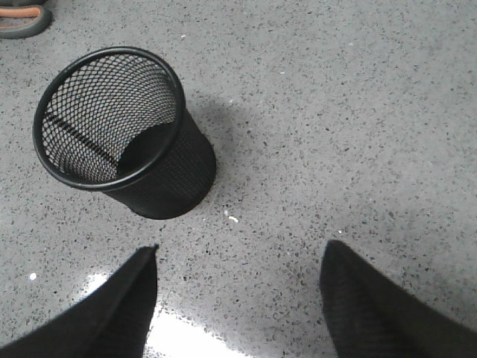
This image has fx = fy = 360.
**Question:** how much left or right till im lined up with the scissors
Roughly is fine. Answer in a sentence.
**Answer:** Compared with the fingertips, the scissors sit off to the side by 20 centimetres to the left.

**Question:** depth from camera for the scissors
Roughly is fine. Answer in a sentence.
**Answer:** The picture puts the scissors at a depth of 37 centimetres.

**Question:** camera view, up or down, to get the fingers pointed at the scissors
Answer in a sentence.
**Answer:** The gripper, to aim squarely at the scissors, must move in the image up.

